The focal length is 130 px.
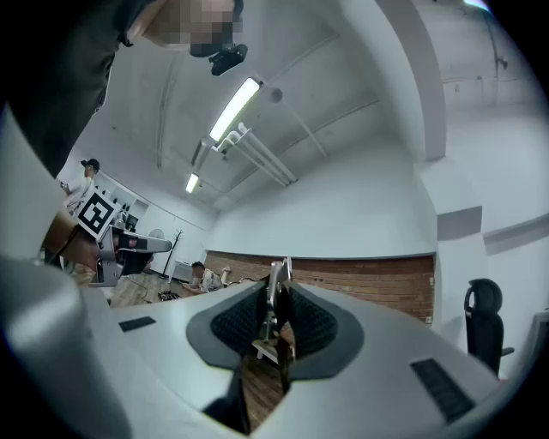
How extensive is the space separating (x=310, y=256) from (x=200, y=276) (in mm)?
1739

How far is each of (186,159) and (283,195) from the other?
2.860 m

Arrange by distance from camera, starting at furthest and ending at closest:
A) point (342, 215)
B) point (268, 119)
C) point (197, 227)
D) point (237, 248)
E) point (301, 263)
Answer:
1. point (197, 227)
2. point (237, 248)
3. point (268, 119)
4. point (301, 263)
5. point (342, 215)

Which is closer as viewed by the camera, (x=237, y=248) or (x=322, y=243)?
(x=322, y=243)

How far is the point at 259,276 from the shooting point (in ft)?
6.255

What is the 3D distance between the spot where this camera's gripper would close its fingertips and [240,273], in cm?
245.1

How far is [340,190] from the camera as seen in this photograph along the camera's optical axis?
1.431m

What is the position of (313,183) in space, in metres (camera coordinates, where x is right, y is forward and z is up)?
(0.546, 1.820, 0.518)

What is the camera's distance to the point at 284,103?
1.263m

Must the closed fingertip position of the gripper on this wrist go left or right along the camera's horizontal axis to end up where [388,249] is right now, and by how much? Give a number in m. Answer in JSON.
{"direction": "right", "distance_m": 0.912}

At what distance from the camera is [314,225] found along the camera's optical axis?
4.913 ft

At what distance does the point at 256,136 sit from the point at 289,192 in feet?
3.719

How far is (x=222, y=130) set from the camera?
1.606 meters

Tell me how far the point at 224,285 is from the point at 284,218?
180.9 cm

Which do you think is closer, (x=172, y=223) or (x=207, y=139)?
(x=207, y=139)

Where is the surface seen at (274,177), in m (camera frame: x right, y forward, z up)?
(-0.037, 2.142, 0.719)

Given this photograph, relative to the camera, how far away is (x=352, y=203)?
125.4cm

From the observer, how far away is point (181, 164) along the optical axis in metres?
3.041

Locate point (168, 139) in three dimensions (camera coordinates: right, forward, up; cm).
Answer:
(-262.4, 231.1, 195.1)

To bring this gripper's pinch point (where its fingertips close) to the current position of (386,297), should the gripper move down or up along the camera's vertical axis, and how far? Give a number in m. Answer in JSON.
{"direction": "down", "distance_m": 0.581}

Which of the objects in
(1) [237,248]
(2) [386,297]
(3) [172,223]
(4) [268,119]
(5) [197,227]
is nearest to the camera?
(2) [386,297]

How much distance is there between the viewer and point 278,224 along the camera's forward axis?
197.1cm

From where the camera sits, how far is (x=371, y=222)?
1.034 m

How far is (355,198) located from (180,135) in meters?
3.557

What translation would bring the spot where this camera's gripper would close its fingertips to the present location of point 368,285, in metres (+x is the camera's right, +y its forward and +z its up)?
(0.811, 0.811, -0.523)

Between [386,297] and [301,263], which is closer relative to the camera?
[386,297]

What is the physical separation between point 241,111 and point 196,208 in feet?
12.676
